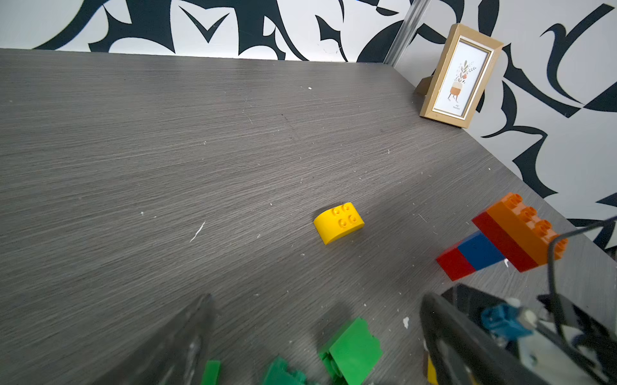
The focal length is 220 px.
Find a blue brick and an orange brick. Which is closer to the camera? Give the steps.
Blue brick: pixel (480, 253), depth: about 25.0 cm
Orange brick: pixel (530, 230), depth: about 20.9 cm
Comparison: 20.9 < 25.0
Closer: orange brick
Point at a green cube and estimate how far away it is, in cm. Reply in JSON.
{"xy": [350, 355], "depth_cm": 17.4}
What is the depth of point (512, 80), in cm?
56.3
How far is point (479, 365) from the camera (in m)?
0.063
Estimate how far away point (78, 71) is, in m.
0.307
